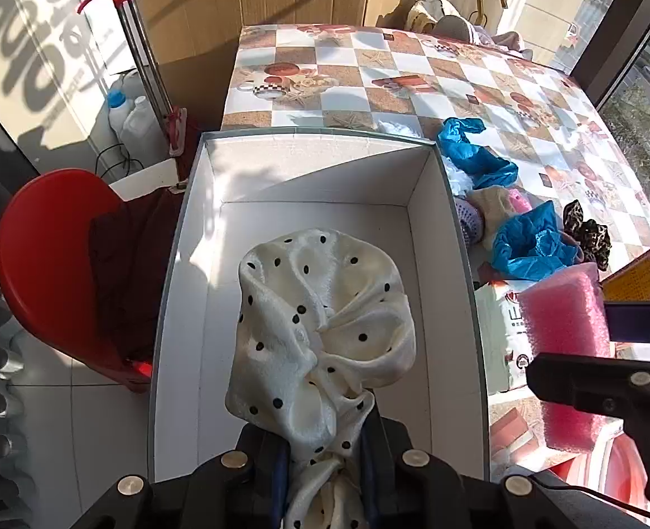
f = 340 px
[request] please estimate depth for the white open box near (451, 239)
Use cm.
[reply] 24.8
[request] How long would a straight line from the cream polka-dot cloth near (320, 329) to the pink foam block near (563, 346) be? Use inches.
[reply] 3.4
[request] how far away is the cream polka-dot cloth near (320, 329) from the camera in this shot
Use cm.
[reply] 9.2
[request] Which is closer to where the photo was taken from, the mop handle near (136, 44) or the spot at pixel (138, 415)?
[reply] mop handle near (136, 44)
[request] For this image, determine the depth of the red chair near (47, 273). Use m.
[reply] 0.404
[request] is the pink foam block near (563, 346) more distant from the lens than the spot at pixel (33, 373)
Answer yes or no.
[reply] No
